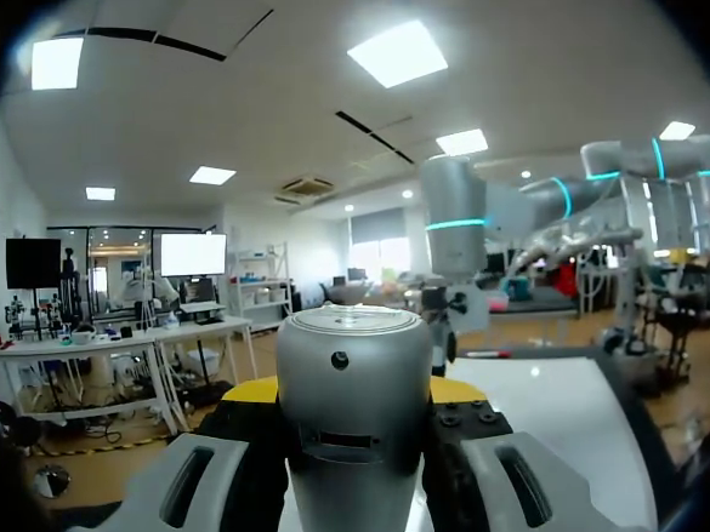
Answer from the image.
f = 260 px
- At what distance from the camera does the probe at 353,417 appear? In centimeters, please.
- about 6.7 cm
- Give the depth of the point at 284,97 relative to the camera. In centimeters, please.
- about 188.1 cm
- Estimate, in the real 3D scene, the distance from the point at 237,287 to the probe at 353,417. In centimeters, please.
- about 472.9 cm
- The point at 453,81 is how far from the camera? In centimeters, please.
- about 173.1 cm
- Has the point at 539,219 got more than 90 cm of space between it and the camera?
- no
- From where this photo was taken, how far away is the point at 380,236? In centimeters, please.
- about 581.1 cm
